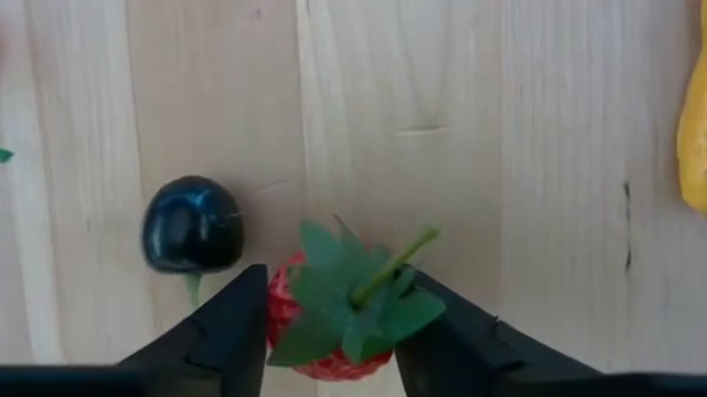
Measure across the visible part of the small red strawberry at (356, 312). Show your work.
Actual span ≈ 2.9 cm
Opposite edges: (356, 237), (356, 379)
Span in pixels = 379 - 237 = 142 px
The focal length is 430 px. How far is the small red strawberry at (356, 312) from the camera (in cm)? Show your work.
Depth = focal length * actual span / span in pixels = 430 * 2.9 / 142 = 8.8 cm
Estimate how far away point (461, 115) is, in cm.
10.2
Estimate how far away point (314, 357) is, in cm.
8.5
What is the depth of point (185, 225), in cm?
10.1
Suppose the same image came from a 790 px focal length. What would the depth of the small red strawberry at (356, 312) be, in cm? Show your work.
Depth = focal length * actual span / span in pixels = 790 * 2.9 / 142 = 16.1 cm
